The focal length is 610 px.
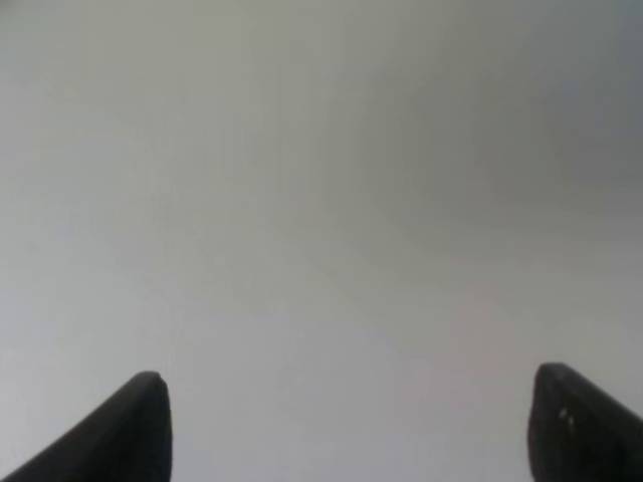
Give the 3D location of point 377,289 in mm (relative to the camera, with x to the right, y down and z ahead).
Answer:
(19, 17, 204)

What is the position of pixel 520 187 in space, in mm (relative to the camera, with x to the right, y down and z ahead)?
(66, -17, 201)

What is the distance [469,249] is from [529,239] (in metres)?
0.020

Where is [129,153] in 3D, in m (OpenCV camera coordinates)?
(-0.060, -0.027, 0.194)

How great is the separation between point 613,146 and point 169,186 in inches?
5.68

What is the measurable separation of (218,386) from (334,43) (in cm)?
11.7

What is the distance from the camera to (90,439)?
84 millimetres

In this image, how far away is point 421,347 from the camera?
20.7cm

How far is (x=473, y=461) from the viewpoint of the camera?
0.213m

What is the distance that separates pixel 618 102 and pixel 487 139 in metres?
0.044

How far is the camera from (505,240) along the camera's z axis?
0.668 feet

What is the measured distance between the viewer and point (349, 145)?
0.196 m

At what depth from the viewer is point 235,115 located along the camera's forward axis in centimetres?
19.3

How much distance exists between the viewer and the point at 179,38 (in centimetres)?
18.9

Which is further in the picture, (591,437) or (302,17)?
(302,17)

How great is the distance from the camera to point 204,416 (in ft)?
0.673

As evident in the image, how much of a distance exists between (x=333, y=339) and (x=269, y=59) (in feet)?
0.306

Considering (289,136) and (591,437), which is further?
(289,136)

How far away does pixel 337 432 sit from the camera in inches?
8.25

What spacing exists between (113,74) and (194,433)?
0.119 m

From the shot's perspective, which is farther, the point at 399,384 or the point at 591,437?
the point at 399,384
